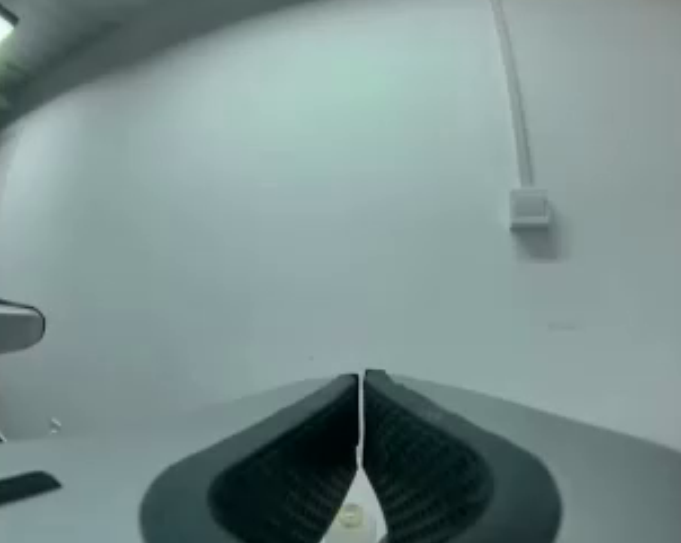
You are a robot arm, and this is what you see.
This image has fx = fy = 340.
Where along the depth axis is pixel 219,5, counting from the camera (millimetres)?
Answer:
1212
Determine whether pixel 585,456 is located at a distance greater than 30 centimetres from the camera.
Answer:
yes
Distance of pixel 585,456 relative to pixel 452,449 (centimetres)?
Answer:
79.5
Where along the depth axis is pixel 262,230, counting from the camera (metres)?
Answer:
0.954
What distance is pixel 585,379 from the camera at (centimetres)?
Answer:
61.8
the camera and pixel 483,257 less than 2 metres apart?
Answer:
yes
